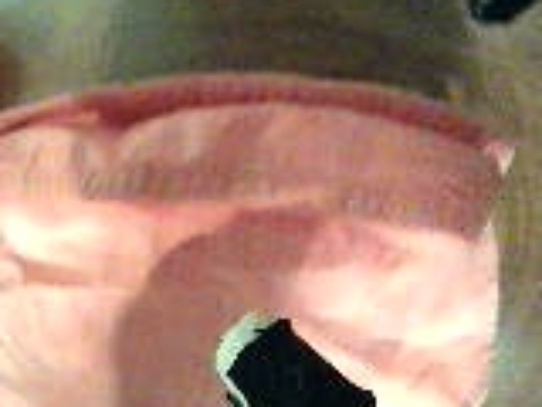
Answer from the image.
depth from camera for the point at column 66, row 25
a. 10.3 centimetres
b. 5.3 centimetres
a. 10.3 centimetres

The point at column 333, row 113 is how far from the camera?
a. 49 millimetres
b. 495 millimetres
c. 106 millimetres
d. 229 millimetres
c. 106 millimetres

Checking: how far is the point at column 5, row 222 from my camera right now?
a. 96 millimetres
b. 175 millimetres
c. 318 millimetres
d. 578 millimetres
a. 96 millimetres

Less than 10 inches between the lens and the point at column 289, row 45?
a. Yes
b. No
a. Yes

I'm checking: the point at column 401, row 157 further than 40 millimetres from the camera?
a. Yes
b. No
a. Yes

